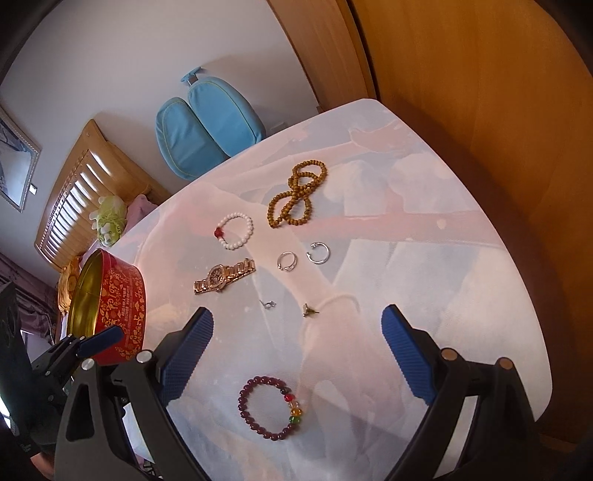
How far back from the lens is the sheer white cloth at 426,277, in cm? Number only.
16.9

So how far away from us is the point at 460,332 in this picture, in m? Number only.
0.136

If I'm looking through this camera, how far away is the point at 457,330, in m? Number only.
0.138

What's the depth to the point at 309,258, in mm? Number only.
218

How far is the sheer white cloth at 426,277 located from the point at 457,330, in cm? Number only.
5.4

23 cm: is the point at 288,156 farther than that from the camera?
Yep

